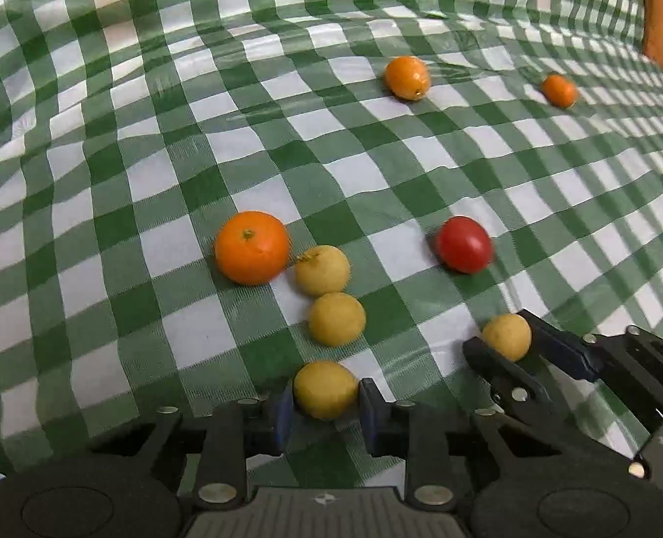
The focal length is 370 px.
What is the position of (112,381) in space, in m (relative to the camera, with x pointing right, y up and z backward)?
(-0.113, -0.056, -0.159)

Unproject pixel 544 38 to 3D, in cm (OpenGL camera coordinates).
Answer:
(30.1, 33.6, -38.2)

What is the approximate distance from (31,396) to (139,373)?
76mm

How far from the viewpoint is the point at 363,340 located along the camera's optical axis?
18.0 cm

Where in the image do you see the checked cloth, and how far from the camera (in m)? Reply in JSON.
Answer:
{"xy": [91, 215], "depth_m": 0.202}

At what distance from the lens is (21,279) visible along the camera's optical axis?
0.178m

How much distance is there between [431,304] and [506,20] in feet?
1.567

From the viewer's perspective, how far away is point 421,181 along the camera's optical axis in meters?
0.231

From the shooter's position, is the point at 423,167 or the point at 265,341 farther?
the point at 423,167

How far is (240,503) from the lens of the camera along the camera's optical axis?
5.5cm

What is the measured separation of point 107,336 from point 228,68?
9.28 inches

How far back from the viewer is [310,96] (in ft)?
0.877

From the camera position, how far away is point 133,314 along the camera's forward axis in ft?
0.580

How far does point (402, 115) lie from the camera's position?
26.4 cm

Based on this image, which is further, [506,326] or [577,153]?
[577,153]

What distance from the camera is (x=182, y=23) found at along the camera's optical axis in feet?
0.987

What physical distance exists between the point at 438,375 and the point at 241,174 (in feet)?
0.540

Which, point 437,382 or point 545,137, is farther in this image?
point 545,137
